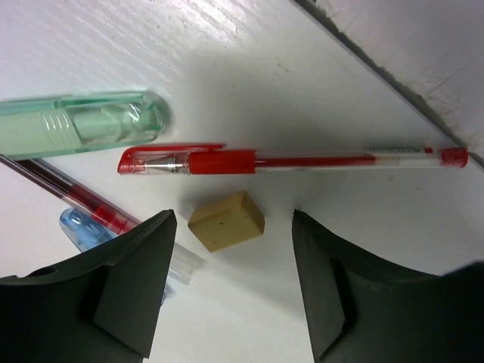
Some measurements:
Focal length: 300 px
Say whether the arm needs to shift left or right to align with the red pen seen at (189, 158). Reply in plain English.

For alignment with the red pen seen at (189, 158), the direction of travel is left.

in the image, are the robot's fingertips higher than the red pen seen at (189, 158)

No.

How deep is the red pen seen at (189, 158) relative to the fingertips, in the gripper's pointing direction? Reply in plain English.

Along the gripper's pointing direction, the red pen seen at (189, 158) lies ahead of the fingertips by 1.2 cm.

